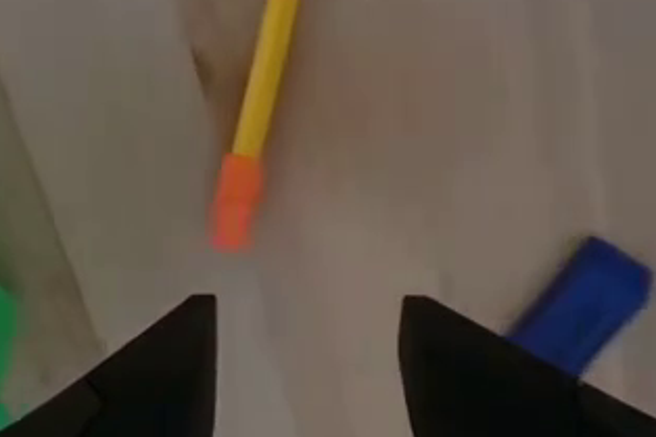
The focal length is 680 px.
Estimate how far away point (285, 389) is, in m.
0.192
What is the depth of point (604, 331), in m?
0.179
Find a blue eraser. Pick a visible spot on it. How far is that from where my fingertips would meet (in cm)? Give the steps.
Where the fingertips would meet: at (322, 335), depth ≈ 11.0 cm
Blue eraser: at (581, 300), depth ≈ 17.8 cm
Ahead = object depth − fingertip depth = 17.8 − 11.0 = 6.8 cm
Right of the fingertips ≈ 7.5 cm
Down from the fingertips ≈ 0.3 cm
Total distance = √(ahead² + right² + down²) = √(6.8² + 7.5² + 0.3²) = 10.1 cm
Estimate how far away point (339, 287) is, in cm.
18.2
